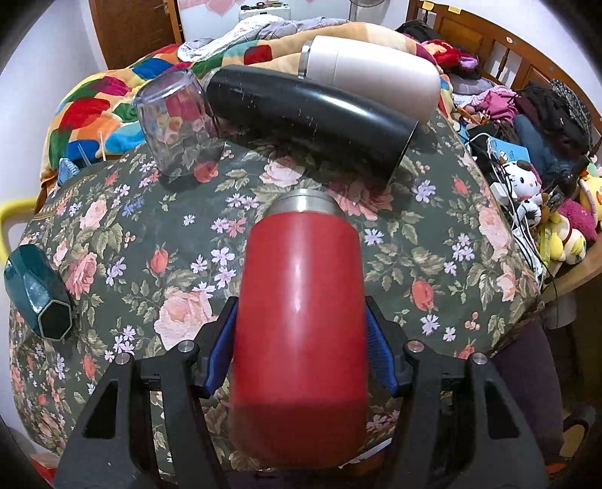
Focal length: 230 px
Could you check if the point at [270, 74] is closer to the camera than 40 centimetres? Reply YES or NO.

YES

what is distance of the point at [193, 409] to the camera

about 4.6 centimetres

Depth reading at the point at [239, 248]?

about 15.7 centimetres

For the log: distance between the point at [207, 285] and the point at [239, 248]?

about 3.4 centimetres

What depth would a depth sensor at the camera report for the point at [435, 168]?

about 19.5 centimetres

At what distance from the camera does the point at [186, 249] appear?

about 15.6 centimetres

